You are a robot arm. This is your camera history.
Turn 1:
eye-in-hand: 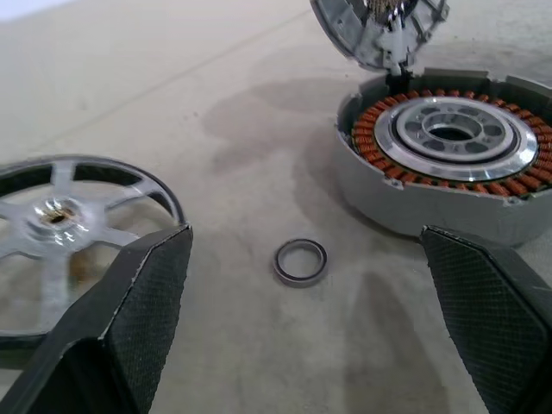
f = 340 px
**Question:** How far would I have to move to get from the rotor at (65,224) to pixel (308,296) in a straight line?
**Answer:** 0.086 m

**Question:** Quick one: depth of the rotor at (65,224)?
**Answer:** 0.114 m

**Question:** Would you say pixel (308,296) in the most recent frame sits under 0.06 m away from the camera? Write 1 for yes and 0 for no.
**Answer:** 0

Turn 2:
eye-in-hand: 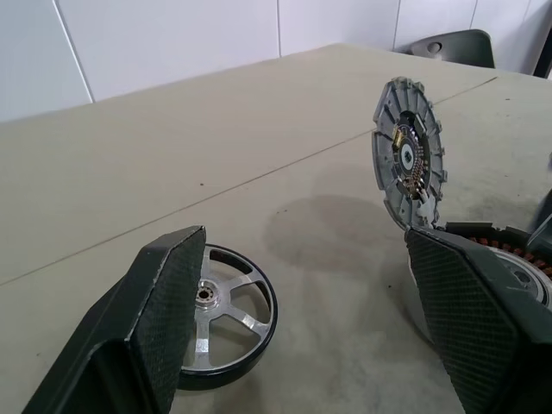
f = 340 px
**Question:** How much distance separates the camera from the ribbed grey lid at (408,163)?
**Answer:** 0.198 m

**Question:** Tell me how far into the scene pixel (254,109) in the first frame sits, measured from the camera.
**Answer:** 0.204 m

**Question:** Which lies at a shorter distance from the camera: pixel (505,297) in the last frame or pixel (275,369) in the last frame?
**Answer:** pixel (505,297) in the last frame

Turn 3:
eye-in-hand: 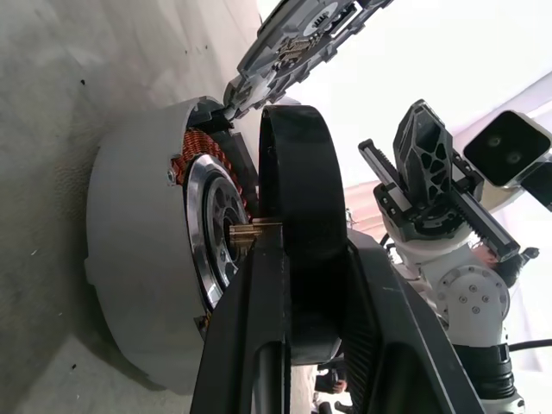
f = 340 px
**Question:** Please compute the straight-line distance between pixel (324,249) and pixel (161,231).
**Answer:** 0.045 m

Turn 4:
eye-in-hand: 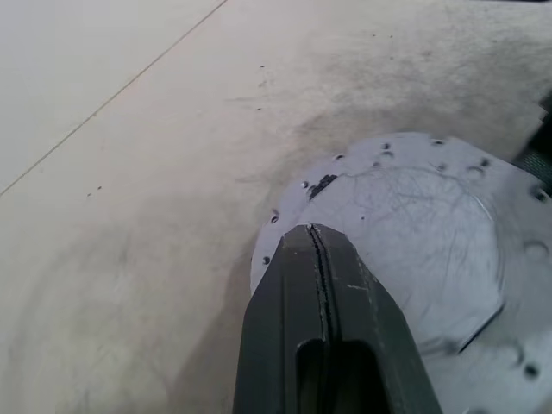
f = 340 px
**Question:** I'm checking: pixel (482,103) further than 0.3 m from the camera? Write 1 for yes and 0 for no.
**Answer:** 0

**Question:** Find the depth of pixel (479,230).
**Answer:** 0.094 m

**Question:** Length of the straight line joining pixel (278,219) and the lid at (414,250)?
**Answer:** 0.049 m

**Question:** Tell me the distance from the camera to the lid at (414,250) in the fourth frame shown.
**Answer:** 0.096 m

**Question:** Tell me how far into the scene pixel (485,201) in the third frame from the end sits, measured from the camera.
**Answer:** 0.280 m

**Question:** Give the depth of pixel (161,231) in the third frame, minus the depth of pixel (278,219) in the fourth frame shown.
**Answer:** -0.033 m

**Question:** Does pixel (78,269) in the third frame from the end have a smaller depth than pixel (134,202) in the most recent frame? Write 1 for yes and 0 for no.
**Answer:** 0

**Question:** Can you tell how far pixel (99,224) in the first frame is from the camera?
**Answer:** 0.121 m

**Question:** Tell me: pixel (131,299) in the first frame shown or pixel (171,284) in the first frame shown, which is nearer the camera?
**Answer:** pixel (131,299) in the first frame shown

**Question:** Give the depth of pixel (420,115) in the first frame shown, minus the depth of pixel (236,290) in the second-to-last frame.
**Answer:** 0.073 m

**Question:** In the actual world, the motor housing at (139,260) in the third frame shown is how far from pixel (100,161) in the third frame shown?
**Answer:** 0.034 m

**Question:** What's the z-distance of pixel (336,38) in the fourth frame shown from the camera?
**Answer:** 0.243 m

